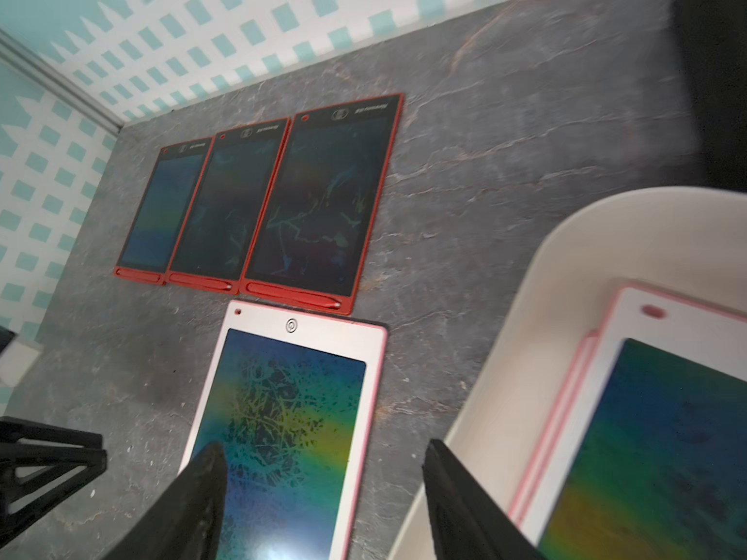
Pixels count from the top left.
L/R of the table tablet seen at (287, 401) w.r.t. gripper = left
fingertip approach offset of the table tablet (centimetres) = 15.7
